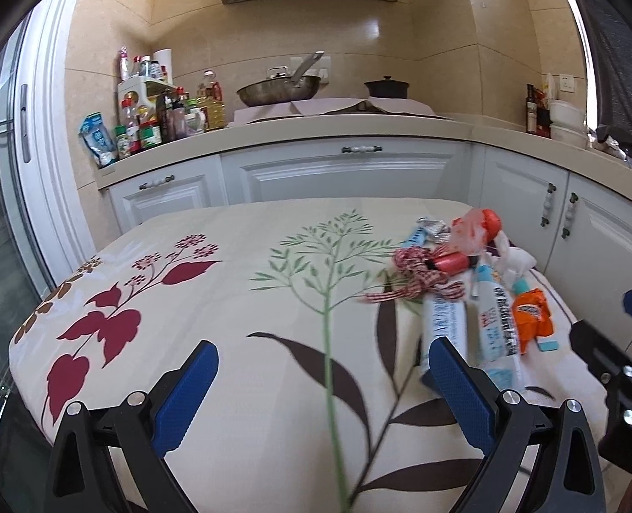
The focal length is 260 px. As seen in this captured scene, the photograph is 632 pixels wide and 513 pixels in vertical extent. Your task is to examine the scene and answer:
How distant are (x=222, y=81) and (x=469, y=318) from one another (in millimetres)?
1290

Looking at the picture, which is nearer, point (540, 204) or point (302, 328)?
point (302, 328)

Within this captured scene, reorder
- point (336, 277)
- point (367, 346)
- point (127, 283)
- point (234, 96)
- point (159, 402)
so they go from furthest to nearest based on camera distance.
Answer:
point (234, 96) → point (127, 283) → point (336, 277) → point (367, 346) → point (159, 402)

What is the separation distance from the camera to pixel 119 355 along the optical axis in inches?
7.10

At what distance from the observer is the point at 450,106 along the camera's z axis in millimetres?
899

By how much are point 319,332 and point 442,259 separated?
0.466 ft

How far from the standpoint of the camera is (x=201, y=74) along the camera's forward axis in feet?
3.004

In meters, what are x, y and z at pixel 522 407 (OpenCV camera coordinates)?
(0.064, 0.046, 0.051)

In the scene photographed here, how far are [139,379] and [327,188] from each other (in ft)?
2.182

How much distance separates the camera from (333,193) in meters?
0.740

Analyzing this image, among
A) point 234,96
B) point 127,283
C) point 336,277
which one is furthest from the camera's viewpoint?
point 234,96

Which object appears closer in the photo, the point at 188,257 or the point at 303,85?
the point at 188,257

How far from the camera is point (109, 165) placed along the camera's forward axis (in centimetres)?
55.8

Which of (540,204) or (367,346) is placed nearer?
(367,346)

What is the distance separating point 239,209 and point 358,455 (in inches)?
19.51

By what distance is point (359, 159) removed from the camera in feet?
2.313

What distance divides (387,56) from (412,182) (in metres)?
0.816

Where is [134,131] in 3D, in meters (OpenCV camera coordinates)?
(-0.556, -0.391, 0.591)

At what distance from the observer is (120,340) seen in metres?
0.199

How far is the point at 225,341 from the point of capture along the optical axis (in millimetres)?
198

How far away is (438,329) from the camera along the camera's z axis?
158mm

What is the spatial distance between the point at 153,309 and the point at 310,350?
0.185 metres

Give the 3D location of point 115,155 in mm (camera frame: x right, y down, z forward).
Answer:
(-612, -319, 577)
